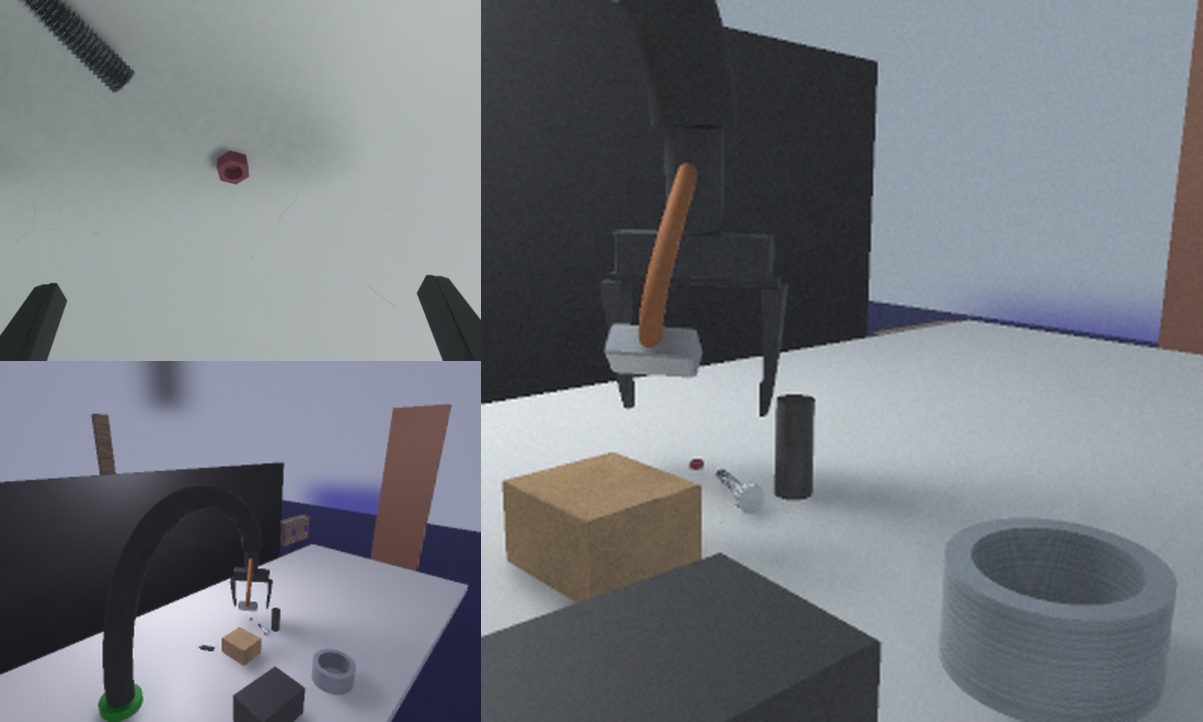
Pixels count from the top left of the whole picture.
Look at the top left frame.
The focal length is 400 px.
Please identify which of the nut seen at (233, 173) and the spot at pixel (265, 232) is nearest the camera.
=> the nut seen at (233, 173)
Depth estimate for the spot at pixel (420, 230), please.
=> 6.3 inches
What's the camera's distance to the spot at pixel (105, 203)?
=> 5.7 inches
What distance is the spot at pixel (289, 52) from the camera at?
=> 4.1 inches
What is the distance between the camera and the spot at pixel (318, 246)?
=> 6.5 inches
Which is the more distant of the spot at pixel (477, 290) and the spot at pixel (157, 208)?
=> the spot at pixel (477, 290)
